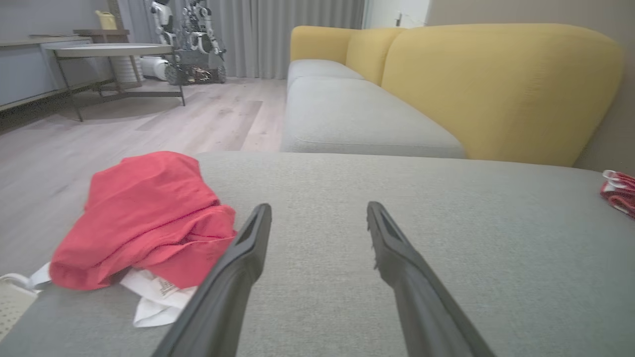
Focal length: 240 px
direct distance the surface at x=462, y=142–the surface at x=58, y=344:
98.8 centimetres
z offset the surface at x=370, y=176 from the surface at x=481, y=318:
20.1 centimetres
depth at the surface at x=271, y=272:
25.2 centimetres
